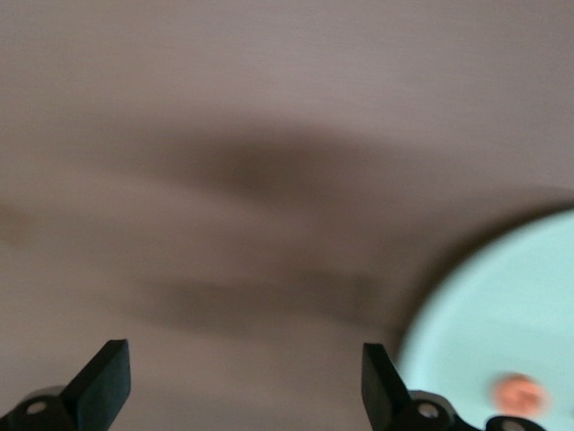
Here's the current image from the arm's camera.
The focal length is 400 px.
[request] Camera-to-green plate seen at (518, 297) range? Give it in m.
[reply] About 0.216 m from the camera.
[request] Estimate depth: the point at (2, 347). Give it in m.
[reply] About 0.248 m from the camera.
[request] Compare the depth of the point at (132, 200) and the point at (387, 27); which is closer to the camera?
[reply] The point at (387, 27) is closest.
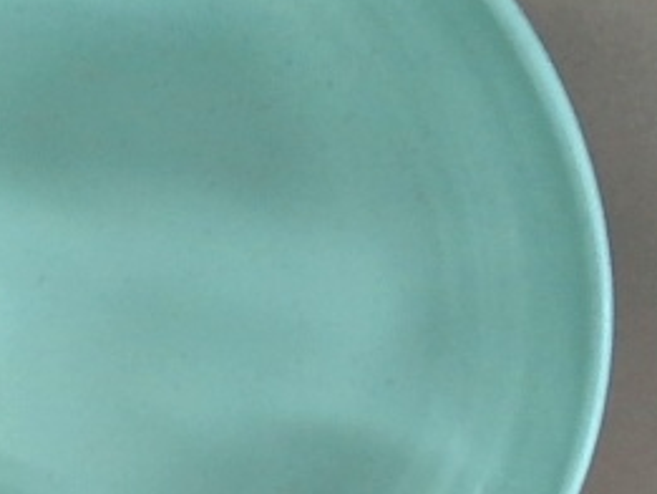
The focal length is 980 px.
[request] Camera-to-green plate seen at (414, 107) range? Give it in m.
[reply] About 0.161 m from the camera.
[request] Estimate depth: the point at (247, 104). Give it in m.
[reply] About 0.163 m from the camera.
